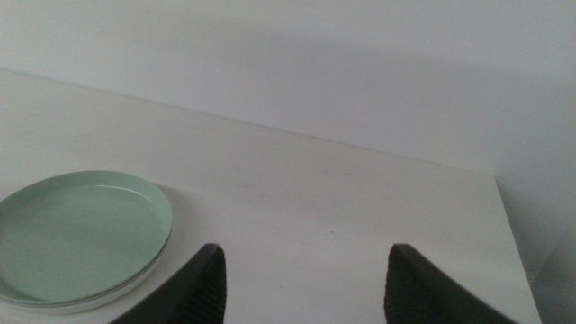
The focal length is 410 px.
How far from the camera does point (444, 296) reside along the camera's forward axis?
85mm

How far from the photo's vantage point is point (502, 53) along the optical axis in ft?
1.828

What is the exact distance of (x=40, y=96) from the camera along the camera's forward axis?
0.678m

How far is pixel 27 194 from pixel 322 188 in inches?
14.09

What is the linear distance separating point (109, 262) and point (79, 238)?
4.9 cm

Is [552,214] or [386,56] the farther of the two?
[552,214]

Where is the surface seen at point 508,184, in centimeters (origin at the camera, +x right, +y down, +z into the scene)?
(35.4, 3.9, 66.0)

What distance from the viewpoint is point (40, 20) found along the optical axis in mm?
699

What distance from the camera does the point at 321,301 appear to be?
411 mm

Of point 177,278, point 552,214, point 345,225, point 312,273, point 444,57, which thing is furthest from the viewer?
point 552,214

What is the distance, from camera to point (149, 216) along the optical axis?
1.559 ft

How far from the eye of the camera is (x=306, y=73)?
25.09 inches

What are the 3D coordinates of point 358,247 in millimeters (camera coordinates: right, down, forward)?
(83, 102, 481)

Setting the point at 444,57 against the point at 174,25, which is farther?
the point at 174,25

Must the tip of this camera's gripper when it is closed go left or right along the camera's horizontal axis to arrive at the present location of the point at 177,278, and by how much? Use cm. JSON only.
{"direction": "left", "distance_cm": 3.2}

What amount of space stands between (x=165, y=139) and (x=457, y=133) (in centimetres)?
45.1

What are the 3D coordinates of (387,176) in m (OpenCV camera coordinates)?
(0.149, 0.024, 0.614)

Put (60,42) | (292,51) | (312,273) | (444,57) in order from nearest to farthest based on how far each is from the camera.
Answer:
1. (312,273)
2. (444,57)
3. (292,51)
4. (60,42)

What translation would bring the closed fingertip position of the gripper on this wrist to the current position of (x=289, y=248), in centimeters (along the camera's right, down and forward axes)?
(-0.5, 6.9, 34.9)

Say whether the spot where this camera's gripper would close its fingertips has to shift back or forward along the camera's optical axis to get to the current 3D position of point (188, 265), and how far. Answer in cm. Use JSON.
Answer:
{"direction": "back", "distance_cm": 1.9}

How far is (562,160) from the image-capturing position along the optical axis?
618 mm

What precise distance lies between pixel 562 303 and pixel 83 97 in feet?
2.840

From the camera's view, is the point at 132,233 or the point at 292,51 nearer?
the point at 132,233

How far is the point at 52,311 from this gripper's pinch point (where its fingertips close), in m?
0.333

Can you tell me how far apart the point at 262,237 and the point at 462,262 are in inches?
9.33

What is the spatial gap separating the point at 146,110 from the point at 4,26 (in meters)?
0.309

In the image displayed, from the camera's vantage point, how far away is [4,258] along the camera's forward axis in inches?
15.69
